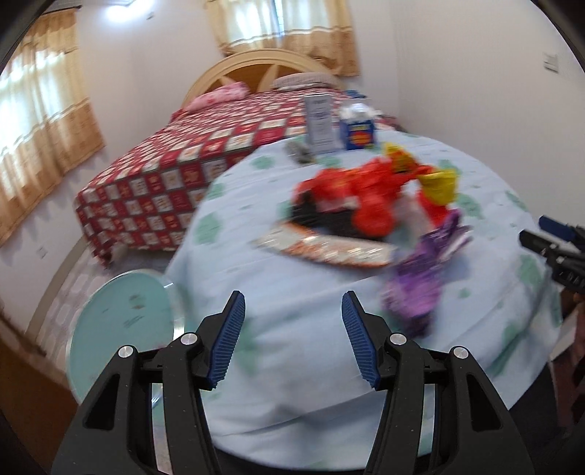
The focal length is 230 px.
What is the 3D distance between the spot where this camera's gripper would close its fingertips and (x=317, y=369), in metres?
0.065

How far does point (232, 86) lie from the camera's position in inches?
75.42

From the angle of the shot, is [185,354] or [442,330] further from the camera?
[442,330]

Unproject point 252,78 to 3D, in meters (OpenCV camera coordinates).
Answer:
(-0.455, -1.814, 2.020)

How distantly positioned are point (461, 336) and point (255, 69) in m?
2.736

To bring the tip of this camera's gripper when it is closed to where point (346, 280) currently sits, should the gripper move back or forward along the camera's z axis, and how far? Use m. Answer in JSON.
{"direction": "forward", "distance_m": 0.078}

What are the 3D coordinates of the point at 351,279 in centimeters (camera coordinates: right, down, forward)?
(5.6, 3.7, 20.8)

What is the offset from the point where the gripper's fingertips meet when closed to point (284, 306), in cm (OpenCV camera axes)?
(-0.7, 2.0, 5.1)

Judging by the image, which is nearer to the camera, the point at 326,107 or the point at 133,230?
the point at 326,107

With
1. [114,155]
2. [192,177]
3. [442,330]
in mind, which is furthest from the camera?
[114,155]

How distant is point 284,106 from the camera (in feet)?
3.502

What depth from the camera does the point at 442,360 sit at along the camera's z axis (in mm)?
64

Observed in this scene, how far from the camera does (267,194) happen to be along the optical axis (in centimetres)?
34.3

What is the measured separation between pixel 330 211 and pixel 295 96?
1.555 metres

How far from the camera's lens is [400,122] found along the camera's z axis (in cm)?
222.1

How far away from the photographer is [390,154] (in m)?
0.220

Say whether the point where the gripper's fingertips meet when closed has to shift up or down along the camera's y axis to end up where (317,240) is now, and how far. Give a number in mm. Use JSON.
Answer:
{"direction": "up", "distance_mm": 35}

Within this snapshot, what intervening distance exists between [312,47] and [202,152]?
2.166 metres

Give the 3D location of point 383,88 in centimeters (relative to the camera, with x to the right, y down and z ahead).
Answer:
(104.4, -175.7, 201.4)

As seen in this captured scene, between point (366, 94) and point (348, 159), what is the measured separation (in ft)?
7.852

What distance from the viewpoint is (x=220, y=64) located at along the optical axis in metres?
1.896

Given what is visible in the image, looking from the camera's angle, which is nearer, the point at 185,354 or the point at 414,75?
the point at 185,354

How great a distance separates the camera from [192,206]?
81.6 cm

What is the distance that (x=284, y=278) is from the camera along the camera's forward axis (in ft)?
0.713

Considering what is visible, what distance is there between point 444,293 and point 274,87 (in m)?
2.295

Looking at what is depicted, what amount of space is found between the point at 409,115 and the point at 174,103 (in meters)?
2.809

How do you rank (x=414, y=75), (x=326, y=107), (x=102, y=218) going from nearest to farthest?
(x=326, y=107) → (x=102, y=218) → (x=414, y=75)
